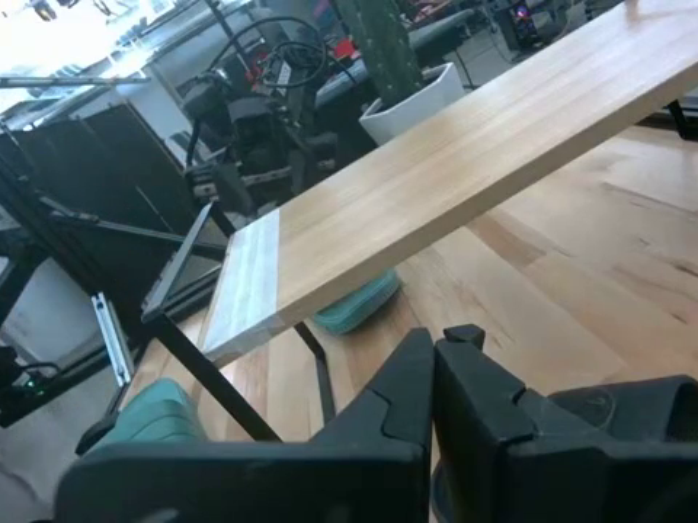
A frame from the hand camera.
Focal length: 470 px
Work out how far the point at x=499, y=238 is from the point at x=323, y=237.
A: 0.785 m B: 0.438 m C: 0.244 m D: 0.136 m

C

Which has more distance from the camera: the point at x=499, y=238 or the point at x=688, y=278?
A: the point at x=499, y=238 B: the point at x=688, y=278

A

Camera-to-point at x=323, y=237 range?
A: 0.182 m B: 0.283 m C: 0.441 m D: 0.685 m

B

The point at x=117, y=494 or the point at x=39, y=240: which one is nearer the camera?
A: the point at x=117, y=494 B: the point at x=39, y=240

A

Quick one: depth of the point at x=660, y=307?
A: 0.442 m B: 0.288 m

B

